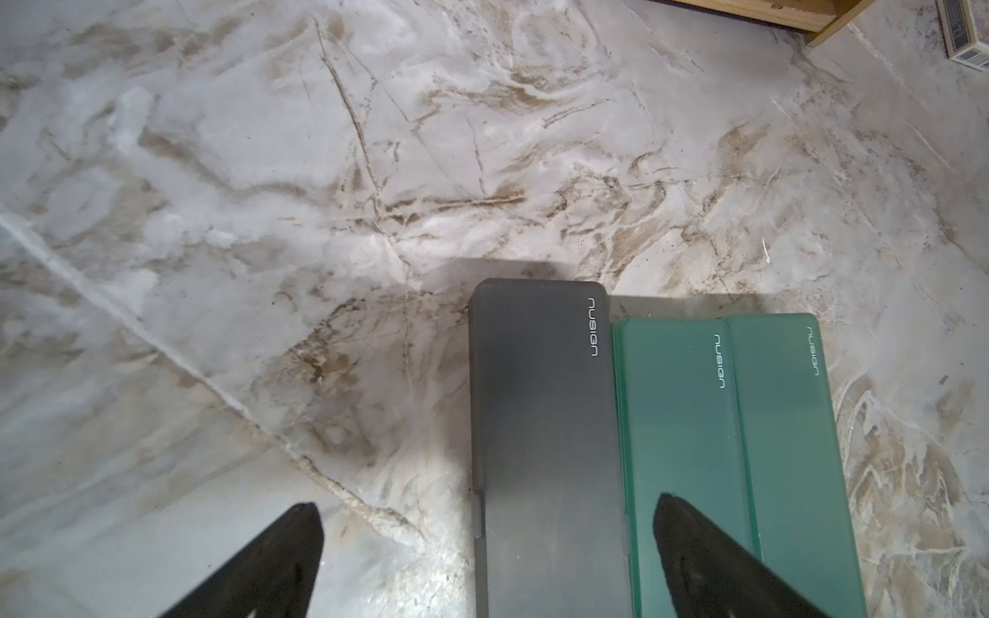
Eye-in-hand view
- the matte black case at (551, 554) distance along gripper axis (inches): 1.1
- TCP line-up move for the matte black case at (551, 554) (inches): 1.0 to the right, 2.5 down
